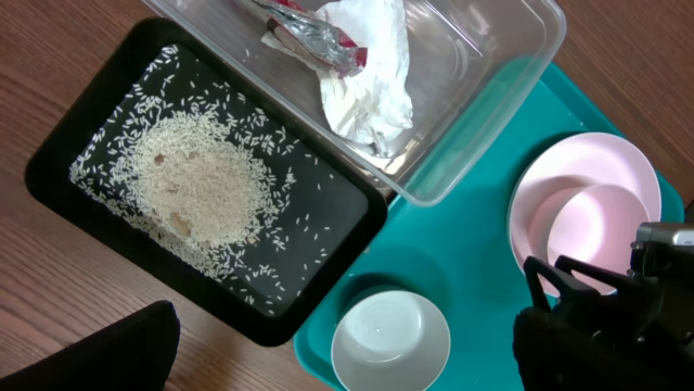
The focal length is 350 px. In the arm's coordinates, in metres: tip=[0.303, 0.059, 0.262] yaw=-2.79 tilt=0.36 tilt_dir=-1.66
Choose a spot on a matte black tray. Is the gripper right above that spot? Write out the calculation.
Matte black tray: pixel (331, 201)
Spot straight below the gripper: (305, 195)
Offset right in the picture ~ 0.027 m
Offset up in the picture ~ -0.006 m
Picture right, in the arm's axes = (cos(yaw), sin(yaw)) = (cos(-2.79), sin(-2.79)) = (-0.939, -0.344)
Picture up, in the arm's axes = (-sin(yaw), cos(yaw)) = (0.344, -0.939)
Move = offset right * picture right + offset up * picture up = 0.027 * (-0.939, -0.344) + (-0.006) * (0.344, -0.939) = (-0.027, -0.004) m
Target = tip + move = (0.303, 0.059) + (-0.027, -0.004) = (0.276, 0.055) m
Length of the move = sqrt((-0.027)**2 + (-0.004)**2) = 0.027 m
Lined up (within 0.02 m)? 0.027 >= 0.02, so no
